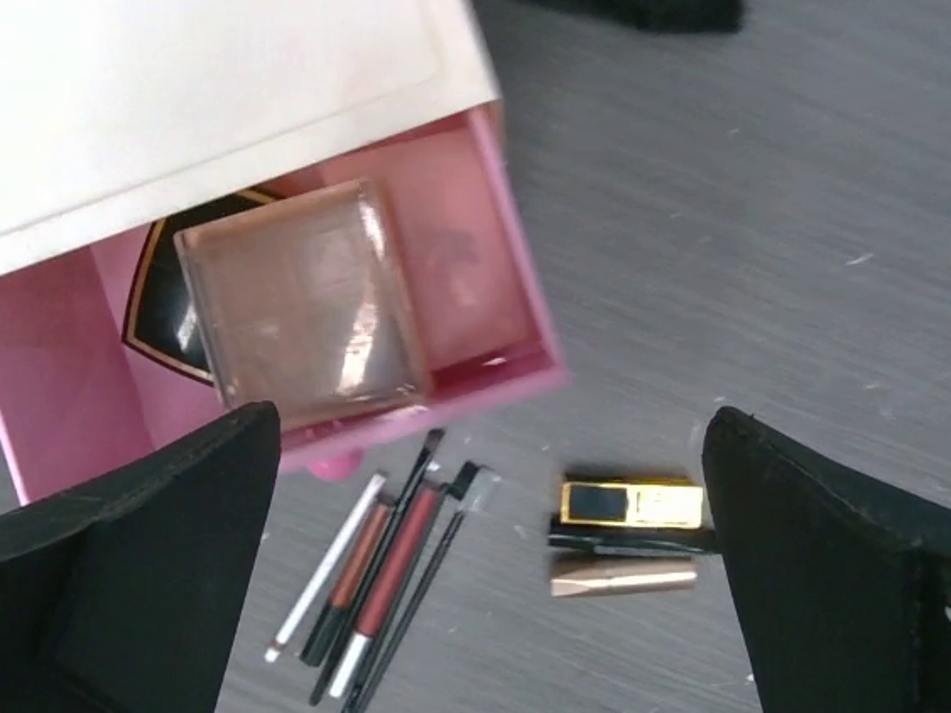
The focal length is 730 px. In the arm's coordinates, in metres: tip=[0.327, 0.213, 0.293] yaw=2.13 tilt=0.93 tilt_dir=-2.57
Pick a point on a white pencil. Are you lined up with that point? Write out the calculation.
White pencil: pixel (375, 482)
Where the gripper would land if it went straight down: (505, 389)
Error right in the picture: about -0.076 m
Error up in the picture: about -0.053 m
Picture right, in the arm's axes = (cos(yaw), sin(yaw)) = (cos(2.13), sin(2.13)) = (-0.531, 0.848)
Picture up, in the arm's axes = (-sin(yaw), cos(yaw)) = (-0.848, -0.531)
Move = error right * picture right + error up * picture up = -0.076 * (-0.531, 0.848) + (-0.053) * (-0.848, -0.531) = (0.085, -0.036) m
New position = tip + move = (0.327, 0.213) + (0.085, -0.036) = (0.412, 0.177) m
Distance to move = sqrt(0.085^2 + (-0.036)^2) = 0.092 m
Lined up (within 0.02 m)? 0.092 >= 0.02, so no
